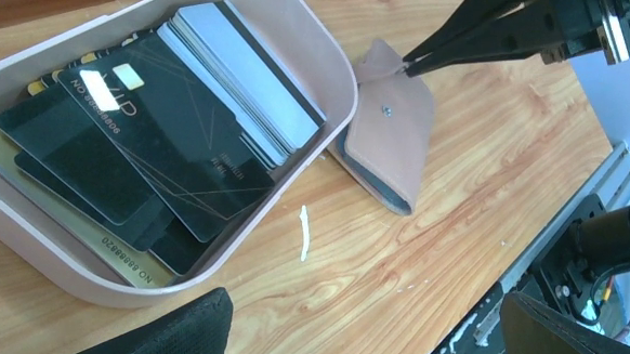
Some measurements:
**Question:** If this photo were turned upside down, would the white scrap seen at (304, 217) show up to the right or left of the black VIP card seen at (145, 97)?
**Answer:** Left.

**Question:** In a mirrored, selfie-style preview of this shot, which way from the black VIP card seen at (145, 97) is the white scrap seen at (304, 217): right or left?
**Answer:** Left.

